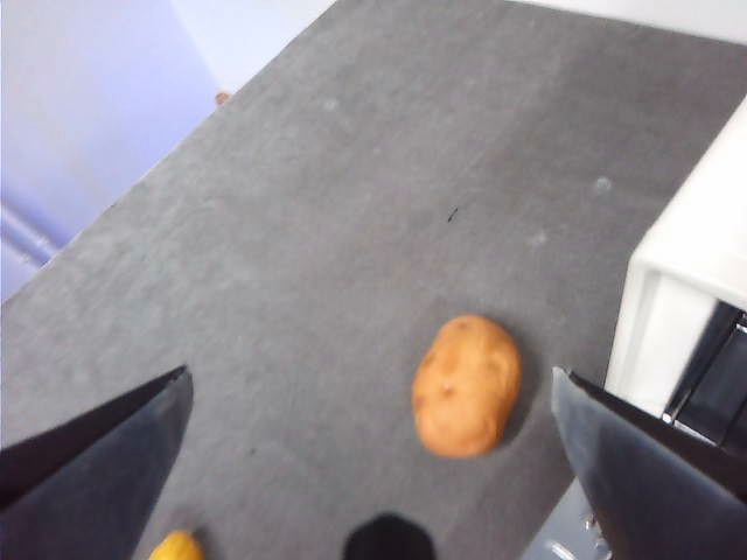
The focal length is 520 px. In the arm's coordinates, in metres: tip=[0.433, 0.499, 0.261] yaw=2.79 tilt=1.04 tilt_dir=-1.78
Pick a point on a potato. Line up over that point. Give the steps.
Potato: pixel (467, 383)
Going straight down, the gripper lands at: (467, 550)
Offset right in the picture ≈ 0.012 m
Offset up in the picture ≈ 0.077 m
Picture right, in the arm's axes = (cos(yaw), sin(yaw)) = (cos(2.79), sin(2.79)) = (-0.939, 0.344)
Picture up, in the arm's axes = (-sin(yaw), cos(yaw)) = (-0.344, -0.939)
Move = offset right × picture right + offset up × picture up = 0.012 × (-0.939, 0.344) + 0.077 × (-0.344, -0.939) = (-0.038, -0.068) m
Goal = tip + move = (0.433, 0.499) + (-0.038, -0.068) = (0.395, 0.431) m
Distance to move = √((-0.038)² + (-0.068)²) = 0.078 m
Lined up already (within 0.02 m)? 0.078 ≥ 0.02, so no
